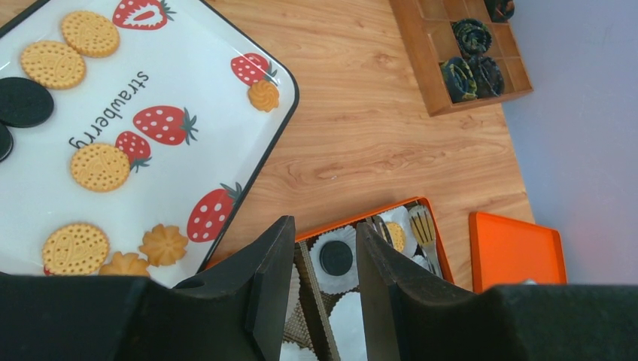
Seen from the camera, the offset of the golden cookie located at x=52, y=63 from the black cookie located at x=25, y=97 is 10mm right, 37mm up and 17mm forward.
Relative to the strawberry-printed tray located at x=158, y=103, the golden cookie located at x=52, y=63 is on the left in the image.
